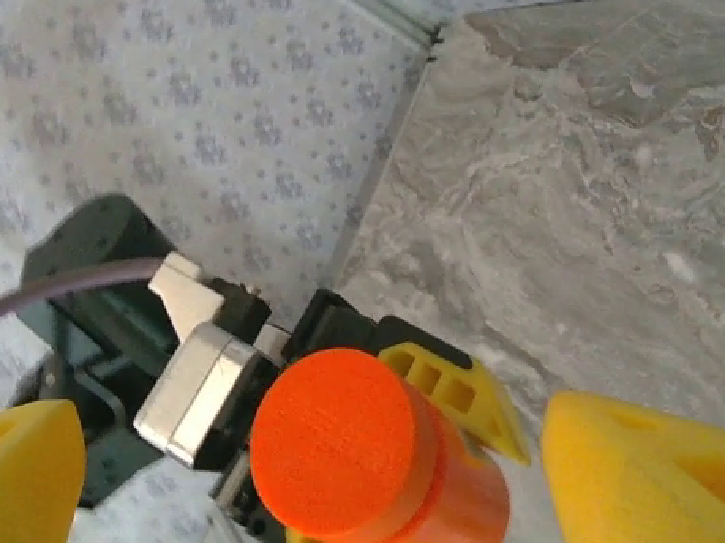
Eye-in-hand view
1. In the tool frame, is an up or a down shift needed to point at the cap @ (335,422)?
down
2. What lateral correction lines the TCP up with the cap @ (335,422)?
right: 7 mm
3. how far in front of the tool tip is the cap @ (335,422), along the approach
~55 mm
